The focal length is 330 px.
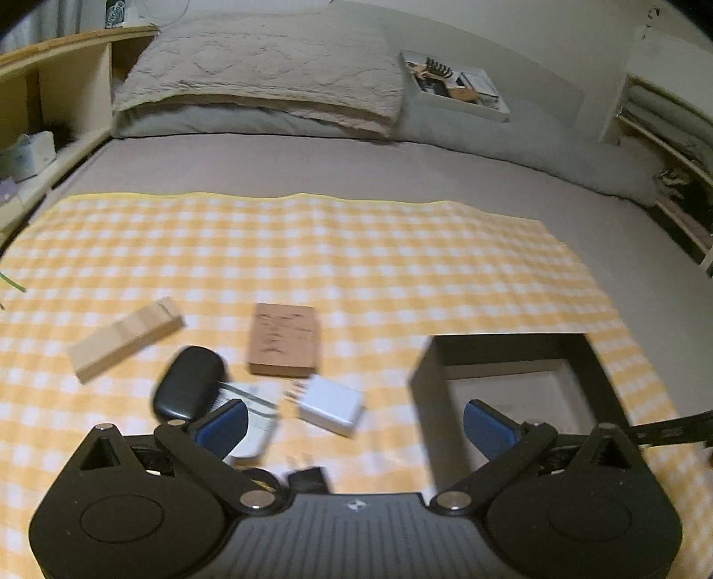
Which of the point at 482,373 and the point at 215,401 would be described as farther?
the point at 482,373

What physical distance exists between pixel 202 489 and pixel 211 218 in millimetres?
447

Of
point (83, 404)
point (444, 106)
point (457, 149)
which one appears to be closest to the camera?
point (83, 404)

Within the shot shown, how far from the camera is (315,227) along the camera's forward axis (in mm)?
453

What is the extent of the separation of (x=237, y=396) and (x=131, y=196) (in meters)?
0.405

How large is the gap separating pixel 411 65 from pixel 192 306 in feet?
3.163

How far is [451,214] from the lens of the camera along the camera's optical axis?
21.07 inches

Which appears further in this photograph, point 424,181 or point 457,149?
point 457,149

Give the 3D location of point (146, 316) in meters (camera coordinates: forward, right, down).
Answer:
(0.278, -0.202, -0.009)

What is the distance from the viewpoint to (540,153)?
870mm

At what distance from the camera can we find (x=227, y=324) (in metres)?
0.321

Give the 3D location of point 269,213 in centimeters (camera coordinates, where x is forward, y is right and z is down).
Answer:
(46.5, -12.8, -16.7)

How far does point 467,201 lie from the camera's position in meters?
0.614

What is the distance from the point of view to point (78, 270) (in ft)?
0.992

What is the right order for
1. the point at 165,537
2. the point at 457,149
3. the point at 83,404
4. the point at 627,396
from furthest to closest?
1. the point at 457,149
2. the point at 627,396
3. the point at 83,404
4. the point at 165,537

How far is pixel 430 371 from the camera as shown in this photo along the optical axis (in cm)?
26.2

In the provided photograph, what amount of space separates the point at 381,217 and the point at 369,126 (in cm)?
37.4

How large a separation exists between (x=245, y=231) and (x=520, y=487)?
0.442m

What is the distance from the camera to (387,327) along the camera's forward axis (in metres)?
0.357

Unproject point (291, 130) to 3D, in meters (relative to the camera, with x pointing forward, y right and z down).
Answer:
(0.707, -0.156, -0.478)

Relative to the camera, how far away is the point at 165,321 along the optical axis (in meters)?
0.282

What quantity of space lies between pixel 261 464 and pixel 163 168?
1.859 feet

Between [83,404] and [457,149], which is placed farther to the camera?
[457,149]
